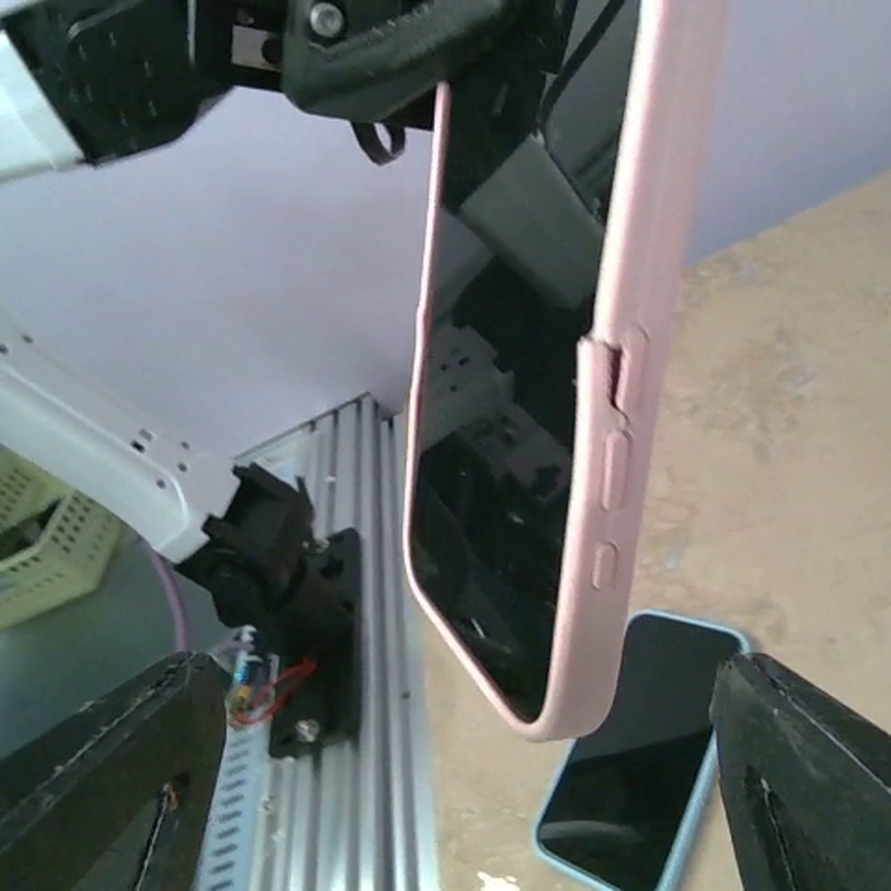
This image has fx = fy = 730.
In the eye-in-hand camera, the up/down gap between the gripper's aim and the pale pink soft case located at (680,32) is 7.8cm up.
In the eye-in-hand camera, the up/down gap between the gripper's aim and the phone located at (619,817) is 25.7cm down.
Relative to the jaws, the side-to-side position of the pale pink soft case is 2.5cm right.
Compared with the jaws, the phone located at (619,817) is off to the right.
The phone located at (619,817) is at a depth of 36.2cm.
